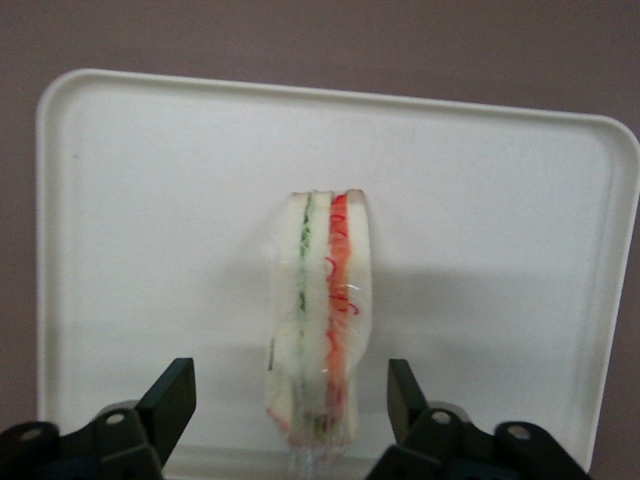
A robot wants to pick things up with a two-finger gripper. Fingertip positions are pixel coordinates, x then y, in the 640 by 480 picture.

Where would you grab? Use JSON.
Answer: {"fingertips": [[254, 310], [387, 318]]}

